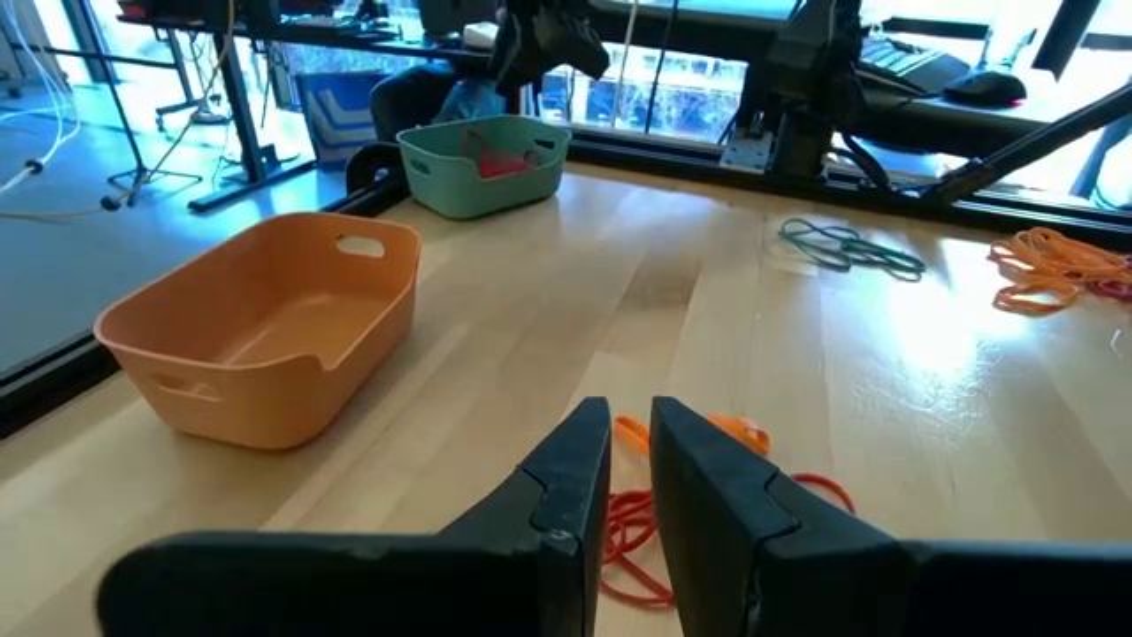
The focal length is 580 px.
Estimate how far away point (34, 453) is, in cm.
26.0
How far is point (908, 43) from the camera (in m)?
0.999
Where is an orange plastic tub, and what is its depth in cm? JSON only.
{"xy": [250, 338], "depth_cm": 33.5}
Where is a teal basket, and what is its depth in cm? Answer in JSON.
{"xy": [450, 186], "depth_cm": 49.2}
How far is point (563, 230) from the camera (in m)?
0.506
